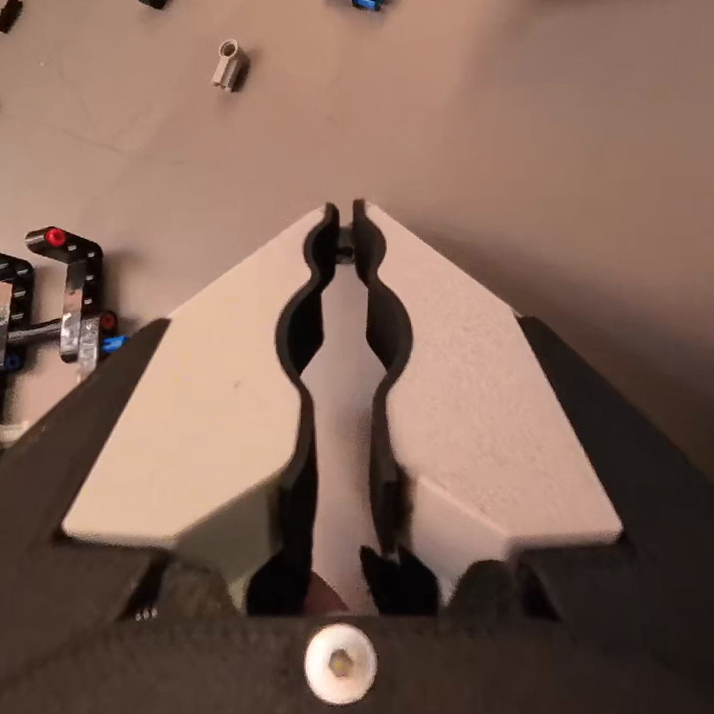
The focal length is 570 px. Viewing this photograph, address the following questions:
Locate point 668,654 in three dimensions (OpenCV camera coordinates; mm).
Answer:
(29, 27, 59)

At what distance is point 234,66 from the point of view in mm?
176

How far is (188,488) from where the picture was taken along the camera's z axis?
2.80 inches

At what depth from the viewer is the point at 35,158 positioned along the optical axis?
0.206 metres

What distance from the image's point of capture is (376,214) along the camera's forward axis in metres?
0.122

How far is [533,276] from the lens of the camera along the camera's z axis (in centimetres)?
14.6

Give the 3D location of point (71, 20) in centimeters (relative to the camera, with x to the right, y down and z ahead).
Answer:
(-11.8, -14.0, 21.2)

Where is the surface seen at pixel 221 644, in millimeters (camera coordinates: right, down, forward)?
(-12, 24, 55)

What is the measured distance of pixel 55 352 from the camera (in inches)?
7.52

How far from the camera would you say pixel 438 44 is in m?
0.161

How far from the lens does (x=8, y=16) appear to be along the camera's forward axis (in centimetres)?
21.9

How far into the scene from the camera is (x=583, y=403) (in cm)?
8.2
